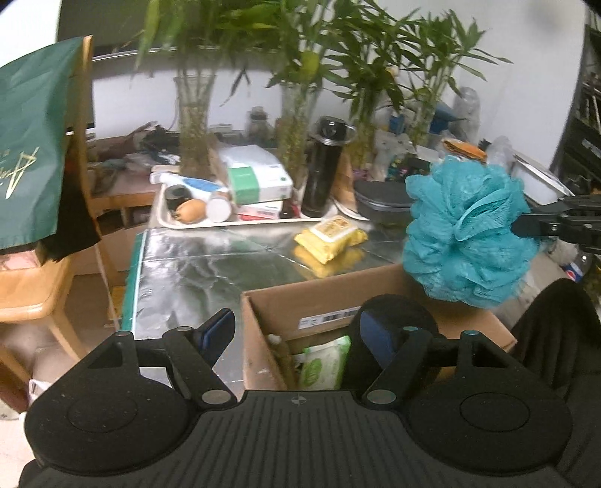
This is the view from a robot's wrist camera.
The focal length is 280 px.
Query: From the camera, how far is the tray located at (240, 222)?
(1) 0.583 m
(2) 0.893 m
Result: 1
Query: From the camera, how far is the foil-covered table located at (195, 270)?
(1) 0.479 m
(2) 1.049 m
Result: 1
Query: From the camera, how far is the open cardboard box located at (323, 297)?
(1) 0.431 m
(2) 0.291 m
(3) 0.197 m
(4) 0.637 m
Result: 2
